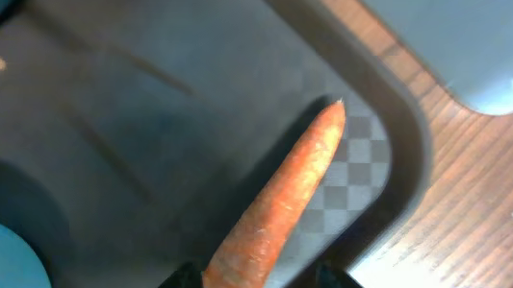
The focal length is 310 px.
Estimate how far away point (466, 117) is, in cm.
16.5
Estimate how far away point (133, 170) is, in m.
0.163
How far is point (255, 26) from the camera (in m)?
0.168
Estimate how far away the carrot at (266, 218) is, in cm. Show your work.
Actual size ≈ 2.3 cm
Edge pixels: (247, 208), (291, 232)
Size in pixels = √((291 - 247)² + (232 - 208)²) = 50 px
Depth = focal length × actual size / size in pixels = 310 × 2.3 / 50 = 14.3 cm
